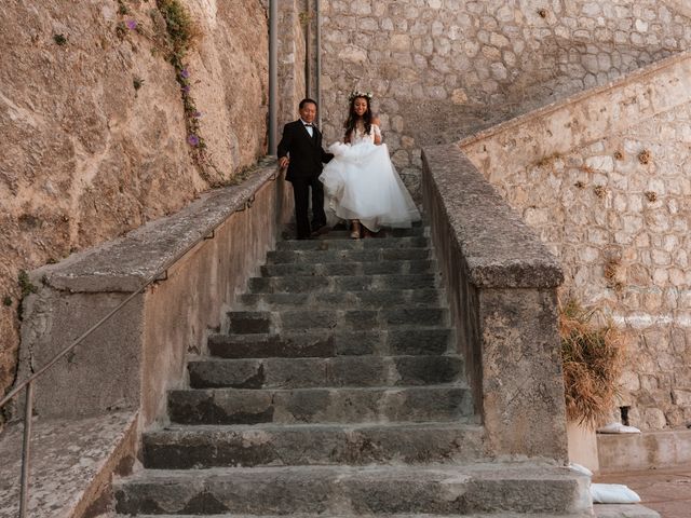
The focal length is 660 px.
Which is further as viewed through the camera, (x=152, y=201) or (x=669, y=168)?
(x=669, y=168)

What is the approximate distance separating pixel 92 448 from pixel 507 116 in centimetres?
769

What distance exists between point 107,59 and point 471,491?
2.97 m

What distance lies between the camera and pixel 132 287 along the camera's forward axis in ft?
10.0

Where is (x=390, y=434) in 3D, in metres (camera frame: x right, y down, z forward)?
(0.21, 0.82, 3.11)

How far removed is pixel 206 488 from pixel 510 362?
145 centimetres

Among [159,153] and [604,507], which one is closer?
[604,507]

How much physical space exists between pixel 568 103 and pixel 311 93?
325 centimetres

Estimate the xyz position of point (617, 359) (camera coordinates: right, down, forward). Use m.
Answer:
(2.22, 0.83, 5.43)

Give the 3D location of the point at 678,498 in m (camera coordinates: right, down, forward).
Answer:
(2.34, 1.68, 4.66)

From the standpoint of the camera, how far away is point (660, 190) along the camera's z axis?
25.6 ft

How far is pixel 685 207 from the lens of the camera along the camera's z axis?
7832 millimetres

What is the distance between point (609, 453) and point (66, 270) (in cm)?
522

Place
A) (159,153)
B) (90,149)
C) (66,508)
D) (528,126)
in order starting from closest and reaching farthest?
(66,508) → (90,149) → (159,153) → (528,126)

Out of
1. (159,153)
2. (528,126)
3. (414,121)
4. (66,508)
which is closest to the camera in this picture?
(66,508)

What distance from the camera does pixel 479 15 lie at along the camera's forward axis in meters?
9.22

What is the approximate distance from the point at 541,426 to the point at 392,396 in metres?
0.79

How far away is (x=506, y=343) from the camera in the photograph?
9.94 feet

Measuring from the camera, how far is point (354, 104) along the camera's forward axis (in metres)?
6.81

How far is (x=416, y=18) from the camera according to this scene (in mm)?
9047

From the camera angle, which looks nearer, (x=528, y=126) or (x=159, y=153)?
(x=159, y=153)

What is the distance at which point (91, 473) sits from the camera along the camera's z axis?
8.36 feet

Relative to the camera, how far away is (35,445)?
2.74 meters
